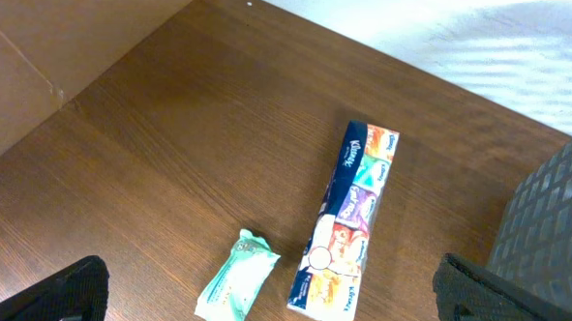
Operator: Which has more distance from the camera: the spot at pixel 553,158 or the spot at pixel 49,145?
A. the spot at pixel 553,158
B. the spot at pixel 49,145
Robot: B. the spot at pixel 49,145
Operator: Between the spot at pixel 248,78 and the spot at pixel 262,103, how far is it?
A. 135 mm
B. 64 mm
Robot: B. 64 mm
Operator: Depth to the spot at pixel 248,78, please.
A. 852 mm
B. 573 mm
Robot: B. 573 mm
